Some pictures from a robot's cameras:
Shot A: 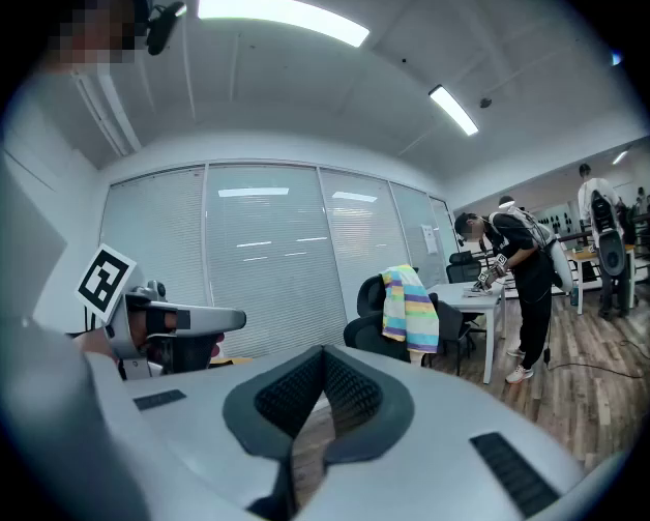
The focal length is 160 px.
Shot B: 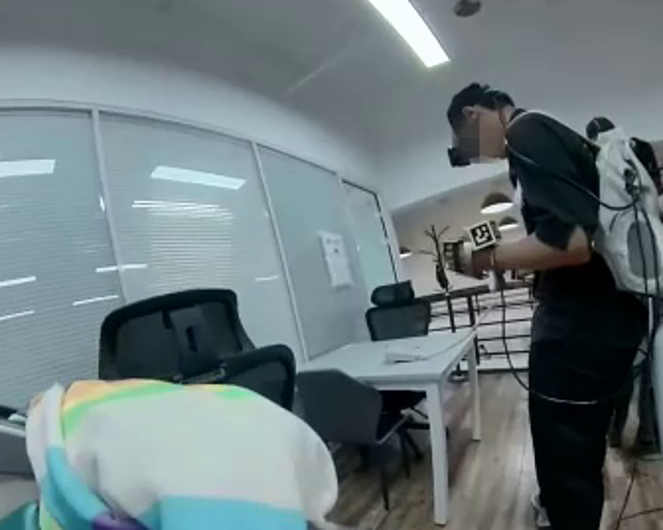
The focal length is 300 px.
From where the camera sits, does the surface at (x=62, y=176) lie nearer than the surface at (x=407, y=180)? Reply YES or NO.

YES.

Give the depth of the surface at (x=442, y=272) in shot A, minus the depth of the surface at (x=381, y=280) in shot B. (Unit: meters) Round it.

-1.1 m.

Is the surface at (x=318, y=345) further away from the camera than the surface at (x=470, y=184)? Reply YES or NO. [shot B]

NO.

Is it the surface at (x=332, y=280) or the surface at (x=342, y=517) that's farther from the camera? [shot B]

The surface at (x=332, y=280).

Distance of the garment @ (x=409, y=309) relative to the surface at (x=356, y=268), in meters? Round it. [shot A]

1.0 m.

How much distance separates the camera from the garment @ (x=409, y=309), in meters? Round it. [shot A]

0.5 m.

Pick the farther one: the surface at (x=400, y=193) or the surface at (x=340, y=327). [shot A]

The surface at (x=400, y=193).

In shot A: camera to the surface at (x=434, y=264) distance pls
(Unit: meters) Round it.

2.1 m.

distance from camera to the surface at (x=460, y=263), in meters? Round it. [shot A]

1.7 m.

